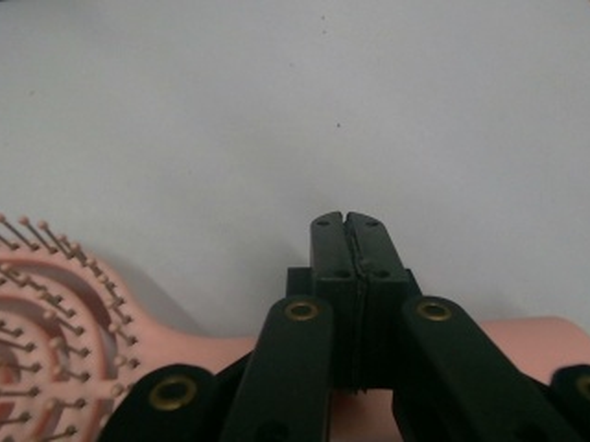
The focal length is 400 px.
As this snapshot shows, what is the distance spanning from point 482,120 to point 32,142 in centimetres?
15.7

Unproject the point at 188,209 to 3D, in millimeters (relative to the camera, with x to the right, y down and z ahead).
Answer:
(-32, -4, 122)

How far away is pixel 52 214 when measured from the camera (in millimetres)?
115

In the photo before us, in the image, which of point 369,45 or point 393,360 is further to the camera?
point 369,45

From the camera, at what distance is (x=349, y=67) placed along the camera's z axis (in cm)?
15.5

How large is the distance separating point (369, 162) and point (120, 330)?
0.306 ft

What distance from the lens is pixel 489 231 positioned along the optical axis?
0.14 metres

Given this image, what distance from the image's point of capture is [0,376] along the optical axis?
8.0 centimetres

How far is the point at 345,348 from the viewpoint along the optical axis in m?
0.08

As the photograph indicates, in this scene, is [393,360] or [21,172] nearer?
[393,360]

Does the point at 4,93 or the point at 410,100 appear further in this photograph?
the point at 410,100

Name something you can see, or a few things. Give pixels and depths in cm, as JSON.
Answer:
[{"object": "brush handle", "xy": [530, 347], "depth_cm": 9.2}]

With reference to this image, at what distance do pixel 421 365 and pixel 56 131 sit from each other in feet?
0.40

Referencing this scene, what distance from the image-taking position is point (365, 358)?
76 mm

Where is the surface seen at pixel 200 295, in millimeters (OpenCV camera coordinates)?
(-26, 21, 113)

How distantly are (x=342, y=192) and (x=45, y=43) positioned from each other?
0.366ft

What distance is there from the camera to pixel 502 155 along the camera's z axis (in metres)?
0.15

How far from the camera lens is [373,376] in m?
0.08
